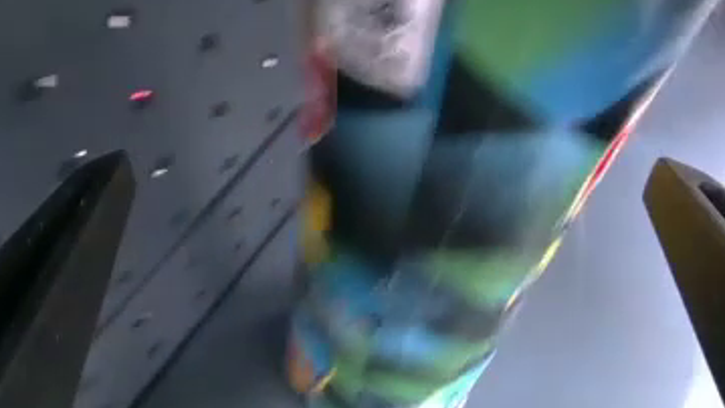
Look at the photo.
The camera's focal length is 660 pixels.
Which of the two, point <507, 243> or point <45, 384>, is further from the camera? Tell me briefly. That's point <507, 243>.
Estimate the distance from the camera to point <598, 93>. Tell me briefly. Looks like 9.5 centimeters.
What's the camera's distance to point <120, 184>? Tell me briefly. Point <120, 184> sits about 12.2 centimeters away.
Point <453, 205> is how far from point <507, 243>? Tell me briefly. The distance is about 1.6 centimeters.
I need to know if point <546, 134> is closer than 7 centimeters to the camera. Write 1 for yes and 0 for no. 0
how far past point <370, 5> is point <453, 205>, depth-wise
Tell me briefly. About 2.1 centimeters.
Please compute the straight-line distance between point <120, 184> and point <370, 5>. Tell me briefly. ~6.0 centimeters
